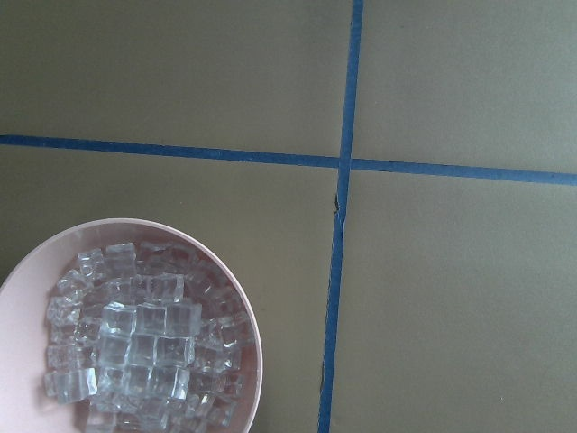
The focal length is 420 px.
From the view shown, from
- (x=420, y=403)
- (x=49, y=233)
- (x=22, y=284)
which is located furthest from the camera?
(x=49, y=233)

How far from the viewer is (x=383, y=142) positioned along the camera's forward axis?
1.259ft

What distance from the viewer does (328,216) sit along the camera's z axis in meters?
0.383

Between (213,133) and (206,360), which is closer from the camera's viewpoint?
(206,360)

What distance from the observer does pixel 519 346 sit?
0.365 metres

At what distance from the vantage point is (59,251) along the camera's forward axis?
0.313 m

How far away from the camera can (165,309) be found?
32.9 centimetres

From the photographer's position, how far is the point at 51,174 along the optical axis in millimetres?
402

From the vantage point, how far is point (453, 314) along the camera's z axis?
0.370m

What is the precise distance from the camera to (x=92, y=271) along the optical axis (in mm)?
338

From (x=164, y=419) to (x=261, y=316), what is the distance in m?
0.113

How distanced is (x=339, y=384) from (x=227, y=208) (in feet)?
0.618

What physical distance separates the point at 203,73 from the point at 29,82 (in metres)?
0.174

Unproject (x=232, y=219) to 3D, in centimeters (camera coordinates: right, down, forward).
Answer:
(-5.3, 0.4, 38.8)

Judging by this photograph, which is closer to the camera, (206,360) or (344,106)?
(206,360)

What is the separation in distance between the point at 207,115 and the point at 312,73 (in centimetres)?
10.7

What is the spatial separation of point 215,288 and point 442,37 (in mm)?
306

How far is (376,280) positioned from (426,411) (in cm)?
12.2

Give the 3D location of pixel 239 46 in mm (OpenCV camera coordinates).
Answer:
(-48, -161, 398)

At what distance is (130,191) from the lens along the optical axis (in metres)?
0.396

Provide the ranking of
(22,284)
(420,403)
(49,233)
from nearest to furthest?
(22,284) → (420,403) → (49,233)

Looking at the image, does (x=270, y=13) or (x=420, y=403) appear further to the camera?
(x=270, y=13)

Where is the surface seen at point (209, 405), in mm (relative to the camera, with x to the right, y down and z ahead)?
(-63, 151, 330)
